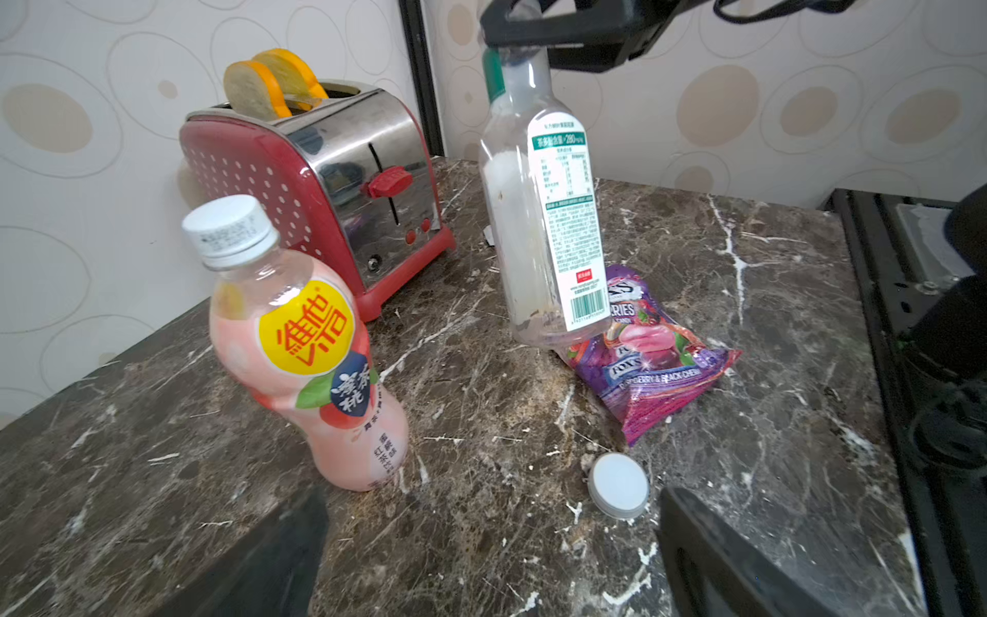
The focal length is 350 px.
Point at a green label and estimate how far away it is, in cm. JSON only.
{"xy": [553, 140], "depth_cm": 20.0}
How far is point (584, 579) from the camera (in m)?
0.217
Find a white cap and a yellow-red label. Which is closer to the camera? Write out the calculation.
White cap: pixel (231, 230), depth ≈ 14.1 cm
Yellow-red label: pixel (306, 330), depth ≈ 16.4 cm
Compare the depths: 14.1 < 16.4
Answer: white cap
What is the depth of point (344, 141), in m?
0.323
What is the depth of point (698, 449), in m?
0.267
